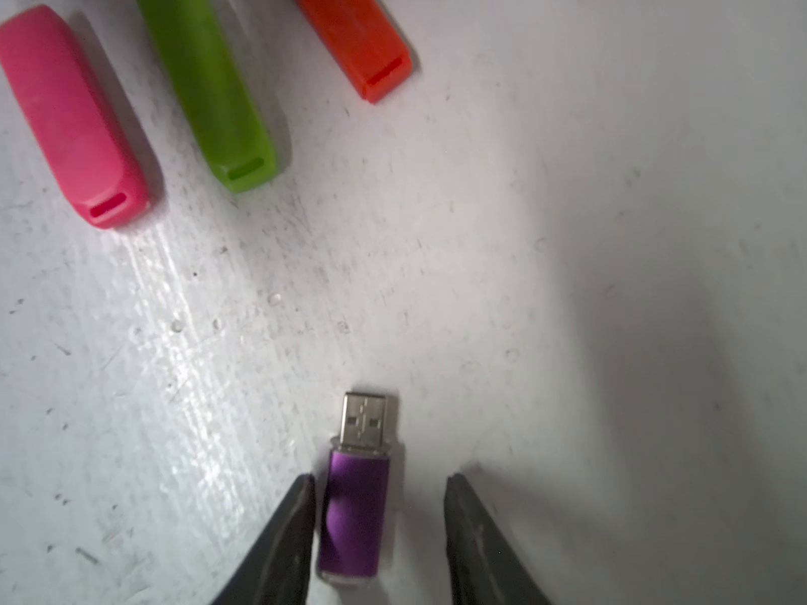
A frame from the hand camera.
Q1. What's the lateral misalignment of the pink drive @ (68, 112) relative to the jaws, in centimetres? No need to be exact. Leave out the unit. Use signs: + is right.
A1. -8

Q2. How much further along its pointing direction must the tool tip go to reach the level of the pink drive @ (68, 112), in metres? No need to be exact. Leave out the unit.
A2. 0.04

